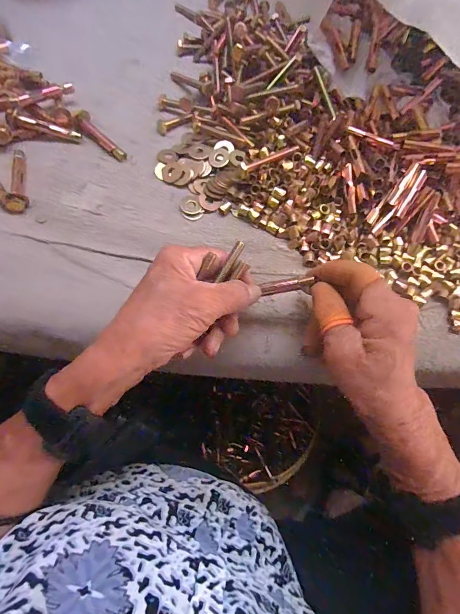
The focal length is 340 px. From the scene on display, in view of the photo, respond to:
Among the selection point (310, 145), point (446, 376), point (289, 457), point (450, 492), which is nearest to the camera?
point (450, 492)

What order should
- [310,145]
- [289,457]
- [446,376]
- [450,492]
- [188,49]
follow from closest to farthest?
[450,492]
[446,376]
[310,145]
[188,49]
[289,457]

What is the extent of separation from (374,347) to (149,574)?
195 mm

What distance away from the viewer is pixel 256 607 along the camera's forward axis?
0.733ft

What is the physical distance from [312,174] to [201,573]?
1.080ft

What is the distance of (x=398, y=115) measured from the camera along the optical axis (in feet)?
1.222

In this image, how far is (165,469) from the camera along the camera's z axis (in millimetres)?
319

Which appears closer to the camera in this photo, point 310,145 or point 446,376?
point 446,376

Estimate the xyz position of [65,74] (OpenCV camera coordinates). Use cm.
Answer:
(-18.2, -25.7, 37.9)

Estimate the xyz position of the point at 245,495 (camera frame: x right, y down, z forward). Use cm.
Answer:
(1.4, 17.1, 31.1)

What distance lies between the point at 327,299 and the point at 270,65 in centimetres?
27.5

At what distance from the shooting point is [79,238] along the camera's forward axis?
11.85 inches

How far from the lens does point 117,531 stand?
0.222 m

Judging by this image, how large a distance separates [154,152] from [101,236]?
10.8 centimetres

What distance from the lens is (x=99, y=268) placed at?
30.1 centimetres

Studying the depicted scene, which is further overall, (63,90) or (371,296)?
(63,90)

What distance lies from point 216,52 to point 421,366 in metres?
0.381

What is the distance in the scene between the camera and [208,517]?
11.04 inches

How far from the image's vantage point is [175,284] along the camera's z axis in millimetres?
224

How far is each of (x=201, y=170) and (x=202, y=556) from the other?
1.048ft

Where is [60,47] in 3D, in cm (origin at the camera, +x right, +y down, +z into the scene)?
(-19.4, -29.7, 39.2)

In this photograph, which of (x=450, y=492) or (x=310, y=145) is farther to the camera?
(x=310, y=145)

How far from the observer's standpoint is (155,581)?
0.205m
